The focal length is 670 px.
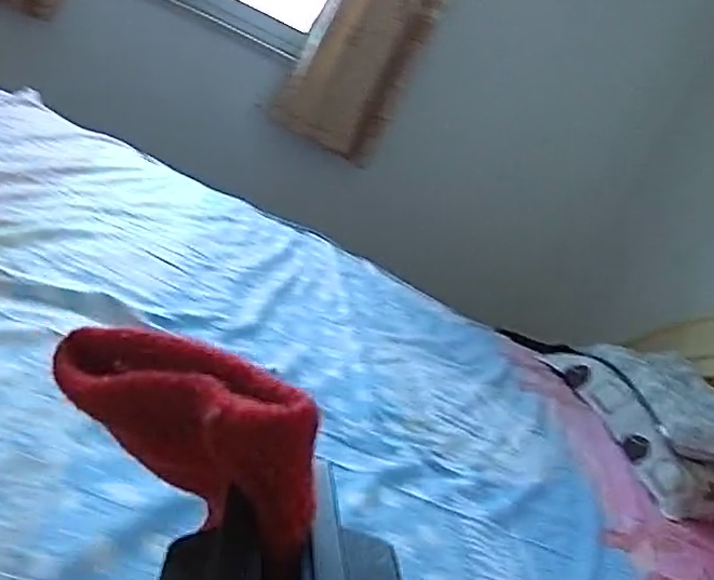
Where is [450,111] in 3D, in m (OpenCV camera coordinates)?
(0.319, -0.589, 2.128)

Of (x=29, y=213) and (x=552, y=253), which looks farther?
(x=552, y=253)

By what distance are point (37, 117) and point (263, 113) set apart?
39.81 inches

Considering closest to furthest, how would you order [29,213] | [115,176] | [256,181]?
[29,213]
[115,176]
[256,181]

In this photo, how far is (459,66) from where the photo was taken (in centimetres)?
207.9

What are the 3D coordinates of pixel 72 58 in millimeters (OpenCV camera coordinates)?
(-911, -770, 1929)

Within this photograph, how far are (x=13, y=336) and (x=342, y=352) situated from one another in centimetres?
50.6

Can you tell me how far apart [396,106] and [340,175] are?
0.295 meters

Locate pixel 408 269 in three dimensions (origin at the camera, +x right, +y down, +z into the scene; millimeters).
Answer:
(180, -71, 2286)

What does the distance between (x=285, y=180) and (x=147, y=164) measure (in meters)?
0.922

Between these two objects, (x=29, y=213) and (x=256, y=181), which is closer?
(x=29, y=213)

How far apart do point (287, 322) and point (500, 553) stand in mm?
452

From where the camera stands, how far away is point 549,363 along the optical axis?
1.582 meters

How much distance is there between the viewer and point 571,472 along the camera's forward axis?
1014 mm

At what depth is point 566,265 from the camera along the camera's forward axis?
7.775 ft

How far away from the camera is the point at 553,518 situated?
0.826 meters

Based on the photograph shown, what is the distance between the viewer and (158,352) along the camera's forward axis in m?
0.106

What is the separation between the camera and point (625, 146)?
226.0 cm

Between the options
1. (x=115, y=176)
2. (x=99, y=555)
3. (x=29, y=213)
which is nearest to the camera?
(x=99, y=555)

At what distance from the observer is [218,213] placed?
123.2cm

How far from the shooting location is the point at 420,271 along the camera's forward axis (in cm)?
230.3

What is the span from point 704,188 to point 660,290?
37.3 centimetres

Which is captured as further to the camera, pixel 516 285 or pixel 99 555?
pixel 516 285
